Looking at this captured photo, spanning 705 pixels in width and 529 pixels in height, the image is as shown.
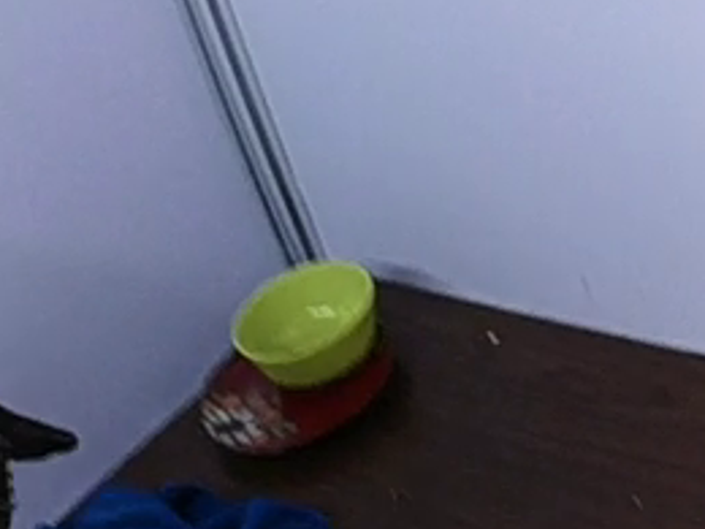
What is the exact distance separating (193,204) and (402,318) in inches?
8.14

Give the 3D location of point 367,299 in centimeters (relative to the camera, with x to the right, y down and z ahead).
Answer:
(1.1, 2.5, 66.3)

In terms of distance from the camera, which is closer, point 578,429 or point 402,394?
point 578,429

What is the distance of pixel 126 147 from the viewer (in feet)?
2.413

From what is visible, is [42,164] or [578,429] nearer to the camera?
[578,429]

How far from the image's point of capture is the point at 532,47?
1.792 ft

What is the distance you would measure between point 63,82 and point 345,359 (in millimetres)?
304

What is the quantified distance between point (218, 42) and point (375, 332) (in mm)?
279

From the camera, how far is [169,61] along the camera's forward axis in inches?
29.46

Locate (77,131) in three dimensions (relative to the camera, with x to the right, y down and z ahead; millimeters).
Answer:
(-219, -103, 704)

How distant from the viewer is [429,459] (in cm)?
59.0

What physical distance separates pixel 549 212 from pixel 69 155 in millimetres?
371

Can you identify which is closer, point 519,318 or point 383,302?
point 519,318

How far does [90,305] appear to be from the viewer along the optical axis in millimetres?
733

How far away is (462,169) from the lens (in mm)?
655

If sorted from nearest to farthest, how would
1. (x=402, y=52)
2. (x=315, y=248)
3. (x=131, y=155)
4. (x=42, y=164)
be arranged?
(x=402, y=52) < (x=42, y=164) < (x=131, y=155) < (x=315, y=248)

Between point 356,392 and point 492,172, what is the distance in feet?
0.595

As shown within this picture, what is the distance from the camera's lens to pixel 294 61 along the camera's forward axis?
72.5 centimetres

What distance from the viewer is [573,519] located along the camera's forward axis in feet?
1.654

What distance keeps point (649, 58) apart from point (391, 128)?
0.239 meters

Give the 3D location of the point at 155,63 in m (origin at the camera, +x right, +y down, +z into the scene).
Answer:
(-0.166, -0.163, 0.741)

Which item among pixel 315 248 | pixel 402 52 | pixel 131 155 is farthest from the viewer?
pixel 315 248

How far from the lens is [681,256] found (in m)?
0.552
